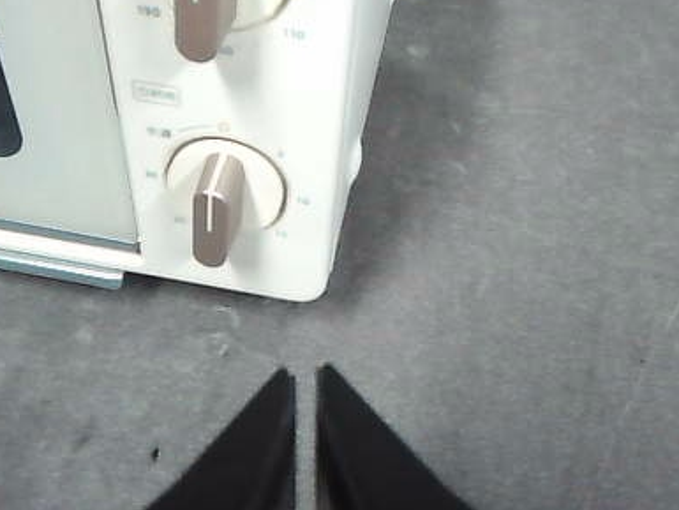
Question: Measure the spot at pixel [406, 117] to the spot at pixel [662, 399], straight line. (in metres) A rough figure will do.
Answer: The vector from the spot at pixel [406, 117] to the spot at pixel [662, 399] has a length of 0.17 metres.

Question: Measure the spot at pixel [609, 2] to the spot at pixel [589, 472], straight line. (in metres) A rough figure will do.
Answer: The vector from the spot at pixel [609, 2] to the spot at pixel [589, 472] has a length of 0.30 metres.

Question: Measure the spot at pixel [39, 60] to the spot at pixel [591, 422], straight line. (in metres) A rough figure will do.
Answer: The vector from the spot at pixel [39, 60] to the spot at pixel [591, 422] has a length of 0.22 metres.

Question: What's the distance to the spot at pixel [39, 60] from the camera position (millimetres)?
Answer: The spot at pixel [39, 60] appears at a camera distance of 216 millimetres.

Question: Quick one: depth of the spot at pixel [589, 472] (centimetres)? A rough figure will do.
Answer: Along the camera's viewing axis, the spot at pixel [589, 472] is 27 centimetres out.

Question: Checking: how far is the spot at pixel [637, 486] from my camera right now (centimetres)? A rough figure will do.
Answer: From the lens, the spot at pixel [637, 486] is about 27 centimetres away.

